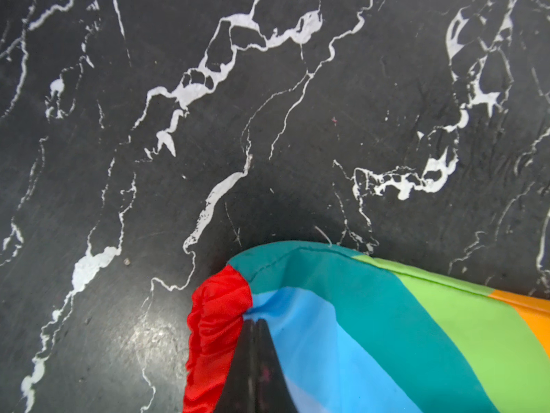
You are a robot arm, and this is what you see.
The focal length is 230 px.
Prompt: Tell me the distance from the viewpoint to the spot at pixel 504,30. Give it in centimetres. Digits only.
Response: 14.6

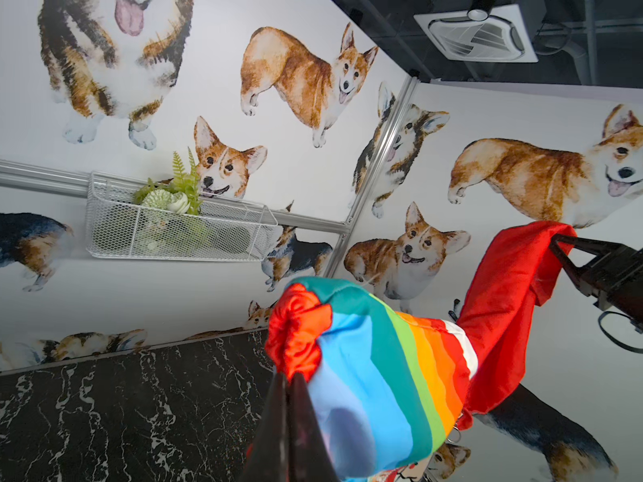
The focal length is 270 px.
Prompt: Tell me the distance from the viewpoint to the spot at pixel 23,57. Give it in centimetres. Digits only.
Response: 33.9

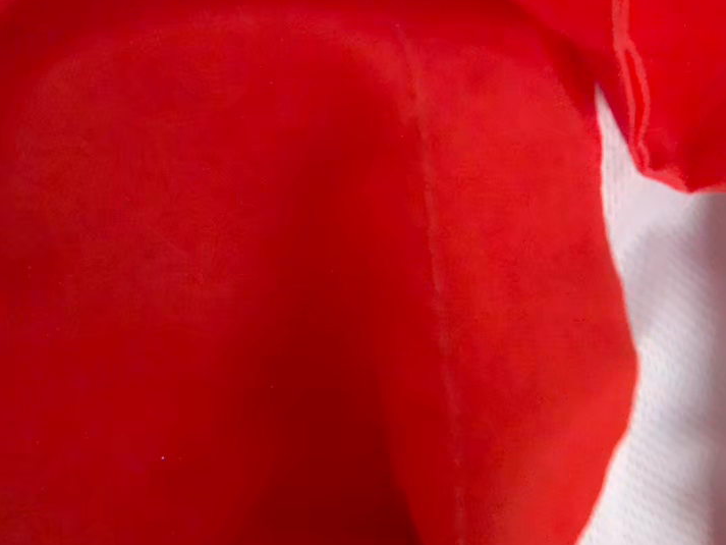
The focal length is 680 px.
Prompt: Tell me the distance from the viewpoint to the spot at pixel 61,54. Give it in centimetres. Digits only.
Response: 9.1

